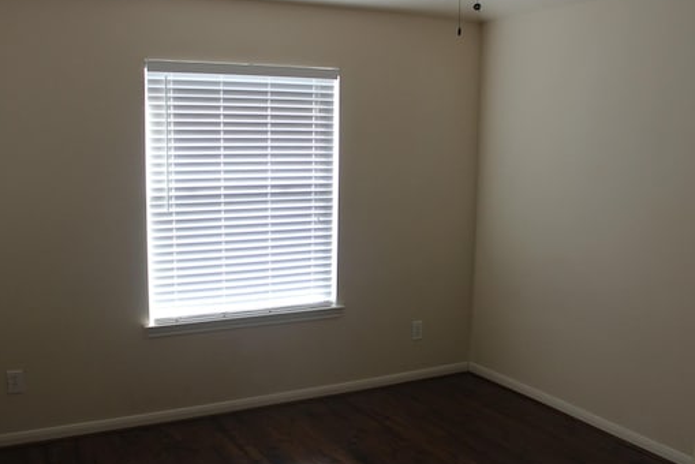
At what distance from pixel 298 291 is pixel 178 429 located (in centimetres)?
109

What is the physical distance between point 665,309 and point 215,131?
102 inches

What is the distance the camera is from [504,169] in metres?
4.51

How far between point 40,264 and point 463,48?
116 inches

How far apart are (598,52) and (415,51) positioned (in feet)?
3.66

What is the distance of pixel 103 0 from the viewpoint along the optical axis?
3.49m

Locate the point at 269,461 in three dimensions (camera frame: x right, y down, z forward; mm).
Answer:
(-396, 1170, 3415)

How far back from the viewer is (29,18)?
3.35m

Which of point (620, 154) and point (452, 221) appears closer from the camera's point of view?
point (620, 154)

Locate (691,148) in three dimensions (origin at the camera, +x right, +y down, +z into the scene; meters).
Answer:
(1.66, -0.41, 3.36)

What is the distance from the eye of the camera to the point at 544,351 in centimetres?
427

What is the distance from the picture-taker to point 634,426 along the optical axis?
12.2ft

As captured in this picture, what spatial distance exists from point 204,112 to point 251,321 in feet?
4.13

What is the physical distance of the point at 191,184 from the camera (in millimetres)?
3833

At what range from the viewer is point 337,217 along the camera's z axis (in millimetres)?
4270

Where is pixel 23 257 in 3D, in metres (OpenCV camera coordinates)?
(-1.68, 0.13, 3.47)

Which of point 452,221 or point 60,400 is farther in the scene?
point 452,221

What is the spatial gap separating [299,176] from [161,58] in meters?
1.05

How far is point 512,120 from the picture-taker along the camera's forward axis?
14.5 feet

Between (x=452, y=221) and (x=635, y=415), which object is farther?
(x=452, y=221)

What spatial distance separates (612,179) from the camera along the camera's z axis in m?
3.77
